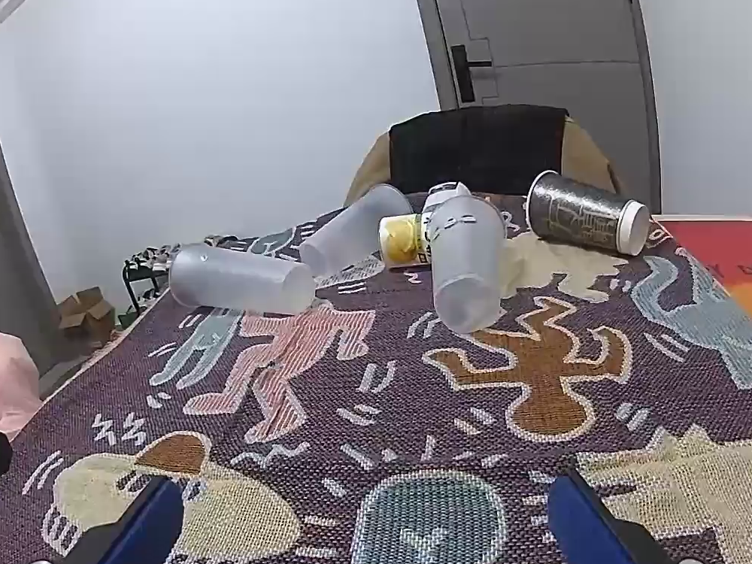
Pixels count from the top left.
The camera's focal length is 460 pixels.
Q1. Am I right that the frosted translucent cup seen at (206,277) is wider than 9 centimeters? Yes or no?
A1. No

Q2. Could you estimate how far the white lid seen at (632,222) is from the camera? (Unit: cm)
A2. Approx. 41.9 centimeters

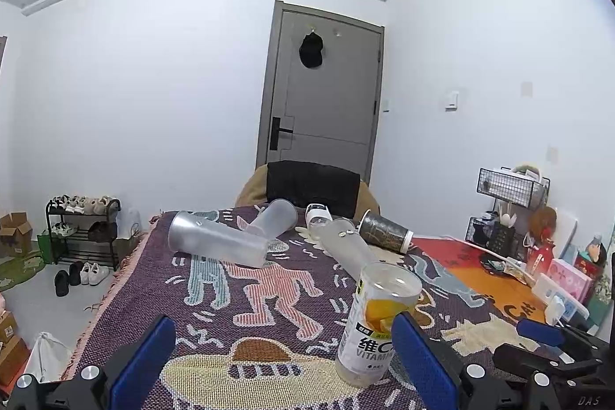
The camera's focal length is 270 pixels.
Q3. Am I right that the frosted tumbler seen at (197,236) is wider than 5 centimeters? Yes or no?
A3. Yes

Q4. Could you estimate how far the bottle seen at (386,290) is from the camera? (Unit: cm)
A4. Approx. 21.9 centimeters

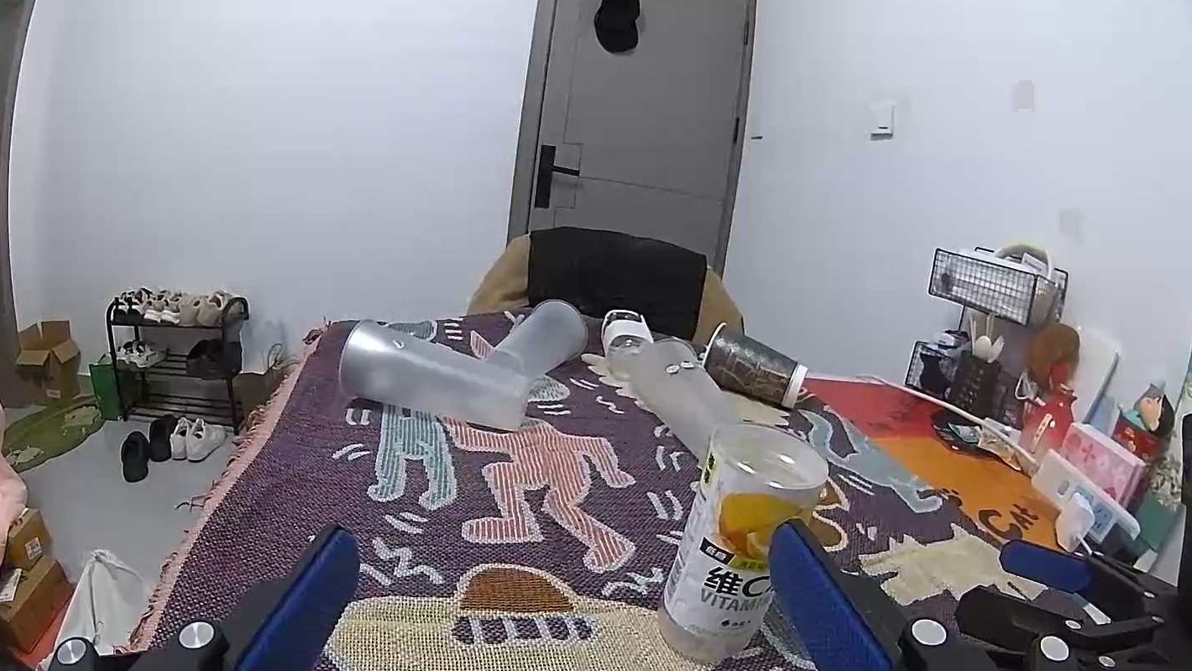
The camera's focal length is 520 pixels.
Q5. Could you estimate how far the frosted tumbler seen at (386,364) is from the camera? (Unit: cm)
A5. Approx. 48.7 centimeters

